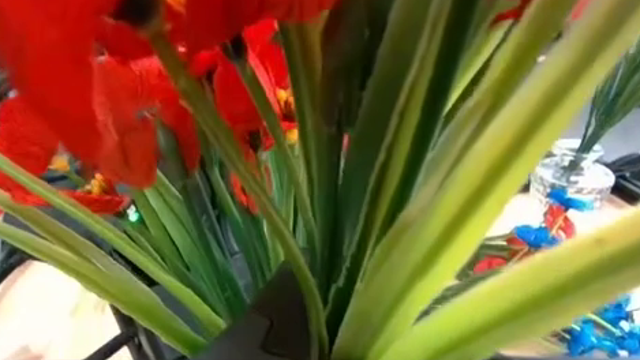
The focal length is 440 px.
**Question:** Point (239, 329) is how far from the camera? Roughly is fine. Spell it out.
**Answer:** seven centimetres

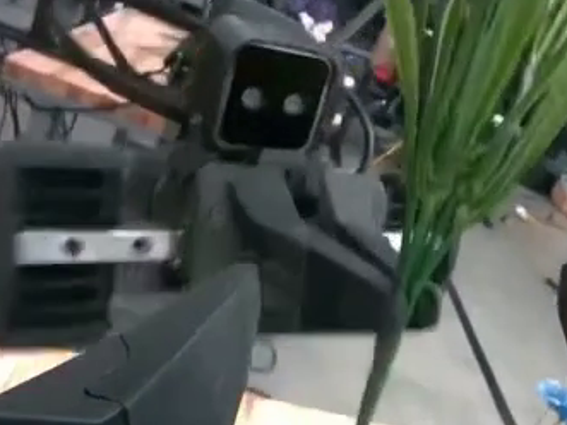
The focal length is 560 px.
**Question:** Point (459, 319) is how far from the camera? Roughly is fine. Spell it out.
**Answer:** two hundred eighty-eight centimetres

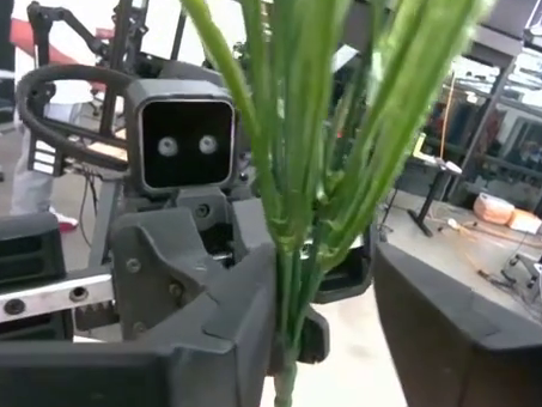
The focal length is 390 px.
**Question:** Point (472, 109) is how far from the camera? Roughly is fine. Spell it out.
**Answer:** four hundred seventy-one centimetres

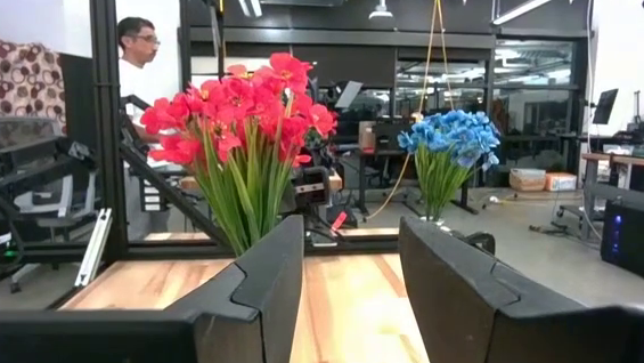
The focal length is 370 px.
**Question:** Point (559, 147) is how far from the camera? Roughly is fine. Spell it out.
**Answer:** five hundred sixty-two centimetres

